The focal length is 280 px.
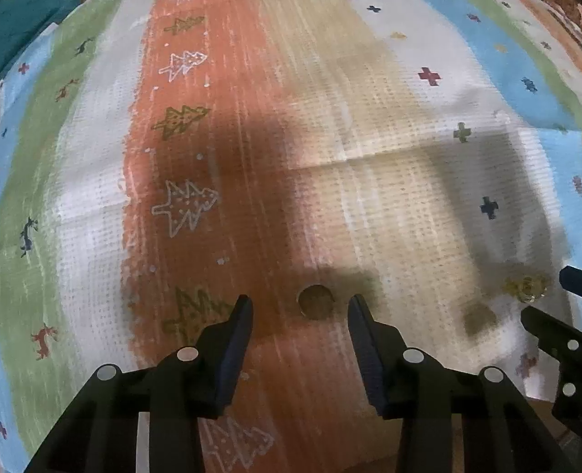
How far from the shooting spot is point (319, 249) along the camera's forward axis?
0.148m

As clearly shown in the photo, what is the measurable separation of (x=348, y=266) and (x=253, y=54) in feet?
0.574

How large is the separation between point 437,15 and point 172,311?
369 mm

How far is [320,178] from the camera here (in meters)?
0.158

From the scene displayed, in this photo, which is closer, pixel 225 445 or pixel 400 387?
pixel 400 387

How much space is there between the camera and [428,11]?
20.7 cm

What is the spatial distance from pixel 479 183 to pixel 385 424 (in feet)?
0.531

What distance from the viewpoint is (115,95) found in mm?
178

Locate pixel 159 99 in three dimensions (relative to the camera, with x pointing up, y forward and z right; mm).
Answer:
(102, 175, -100)

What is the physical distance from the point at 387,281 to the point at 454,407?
0.087 metres

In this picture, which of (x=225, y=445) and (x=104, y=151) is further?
(x=104, y=151)

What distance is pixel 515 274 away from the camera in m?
0.140

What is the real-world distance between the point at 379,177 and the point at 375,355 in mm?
109

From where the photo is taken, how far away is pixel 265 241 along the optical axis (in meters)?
0.150

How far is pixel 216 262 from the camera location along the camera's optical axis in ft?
0.478

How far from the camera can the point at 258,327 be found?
13.6cm

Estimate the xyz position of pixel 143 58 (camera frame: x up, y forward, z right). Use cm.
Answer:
(16.0, 18.9, -13.5)

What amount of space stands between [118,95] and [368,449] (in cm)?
30.5

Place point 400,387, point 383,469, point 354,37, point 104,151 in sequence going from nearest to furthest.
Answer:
point 400,387 → point 383,469 → point 104,151 → point 354,37

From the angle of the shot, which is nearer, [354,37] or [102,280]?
[102,280]

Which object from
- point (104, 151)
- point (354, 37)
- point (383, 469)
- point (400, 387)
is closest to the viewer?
point (400, 387)

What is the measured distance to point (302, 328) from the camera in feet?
0.448

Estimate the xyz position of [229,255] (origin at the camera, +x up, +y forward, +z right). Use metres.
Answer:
(-0.010, 0.147, -0.033)
